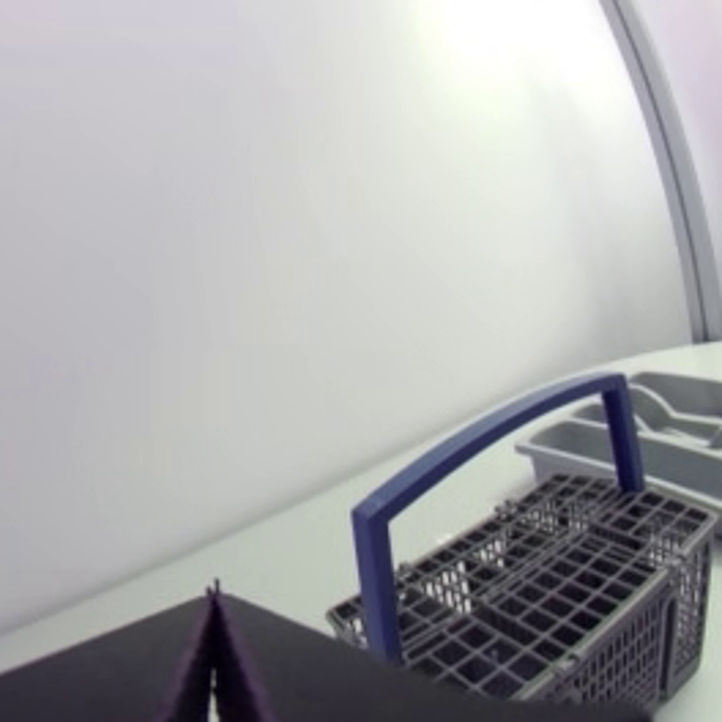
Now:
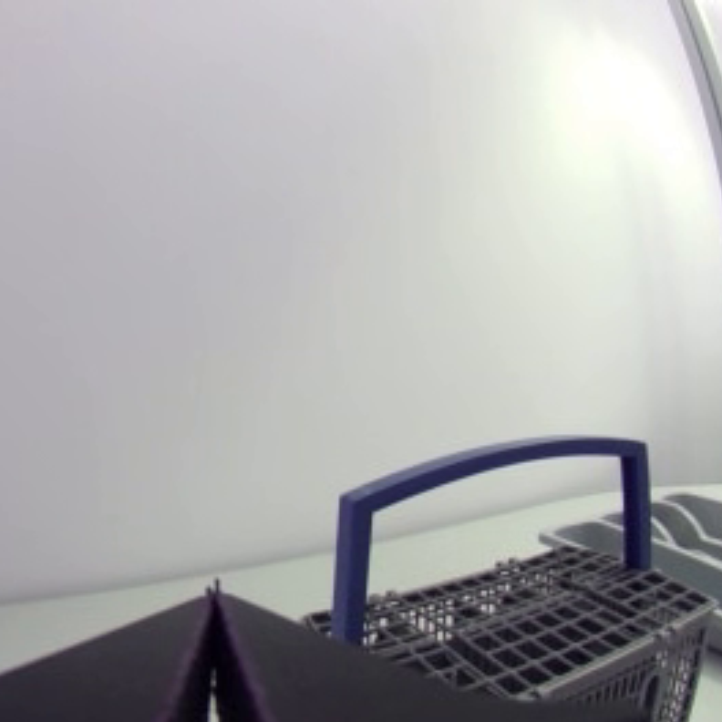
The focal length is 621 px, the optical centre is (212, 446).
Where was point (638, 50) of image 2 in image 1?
out of view
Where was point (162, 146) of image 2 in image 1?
[56, 134]
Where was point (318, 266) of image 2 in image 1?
[239, 221]
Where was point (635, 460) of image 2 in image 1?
[617, 392]
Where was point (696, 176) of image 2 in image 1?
[594, 52]
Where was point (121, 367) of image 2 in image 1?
[66, 370]
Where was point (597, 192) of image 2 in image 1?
[501, 88]
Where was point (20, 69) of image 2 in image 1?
out of view
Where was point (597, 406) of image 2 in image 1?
[538, 300]
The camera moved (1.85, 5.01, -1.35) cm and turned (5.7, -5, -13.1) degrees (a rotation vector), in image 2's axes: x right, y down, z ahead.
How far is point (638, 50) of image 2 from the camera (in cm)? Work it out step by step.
In image 1: out of view, so can't triangulate
Depth by eye ≈ 92.7 cm
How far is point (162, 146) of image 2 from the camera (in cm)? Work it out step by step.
In image 1: (56, 134)
Lens distortion: too large to triangulate
Depth by eye ≈ 75.7 cm
